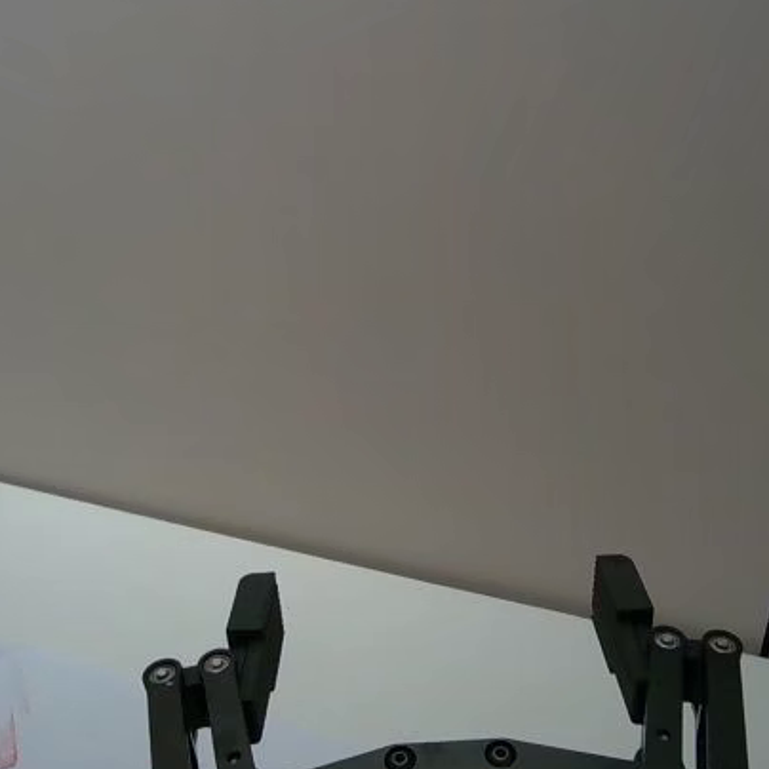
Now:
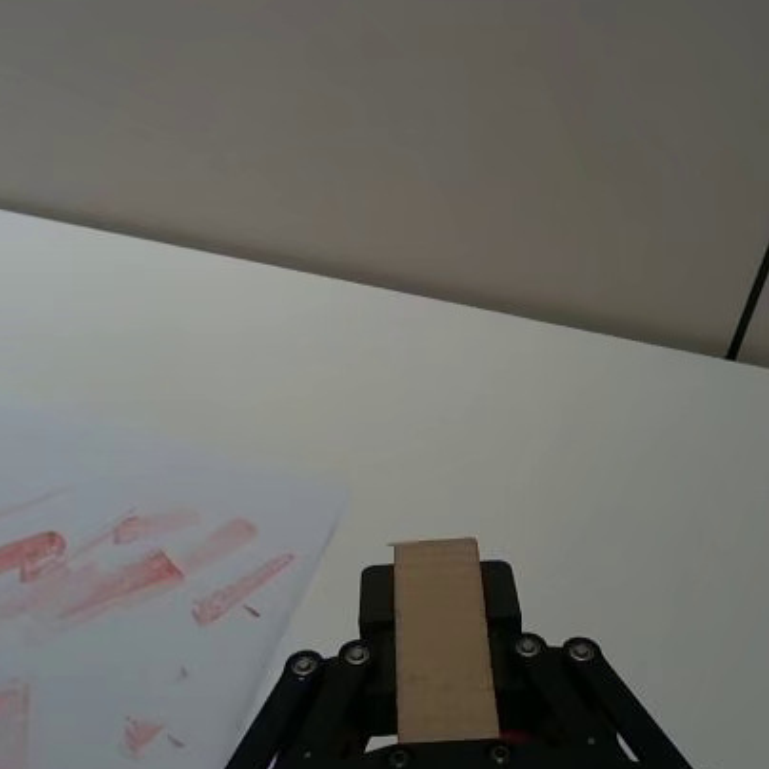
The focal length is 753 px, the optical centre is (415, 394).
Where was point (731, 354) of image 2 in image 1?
[764, 651]
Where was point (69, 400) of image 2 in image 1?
hidden
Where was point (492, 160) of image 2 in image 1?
[555, 487]
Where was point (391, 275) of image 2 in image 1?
[466, 576]
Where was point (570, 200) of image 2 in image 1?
[619, 519]
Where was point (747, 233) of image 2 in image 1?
[765, 546]
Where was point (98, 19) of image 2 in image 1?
[249, 377]
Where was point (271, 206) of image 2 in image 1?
[367, 517]
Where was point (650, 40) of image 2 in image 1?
[674, 407]
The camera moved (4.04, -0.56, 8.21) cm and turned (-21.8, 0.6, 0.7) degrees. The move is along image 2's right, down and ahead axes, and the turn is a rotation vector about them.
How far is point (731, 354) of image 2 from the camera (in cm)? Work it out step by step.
In image 1: (764, 651)
Lens distortion: small
Corrected for the turn = (764, 651) rotated by (21.8, -0.6, -0.7) degrees = (738, 351)
Disparity in x = 738 - 731 = 7 px, too small to triangulate
Estimated depth: about 36.7 cm
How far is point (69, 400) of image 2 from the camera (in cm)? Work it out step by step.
In image 1: hidden, so can't triangulate
Estimated depth: about 34.3 cm
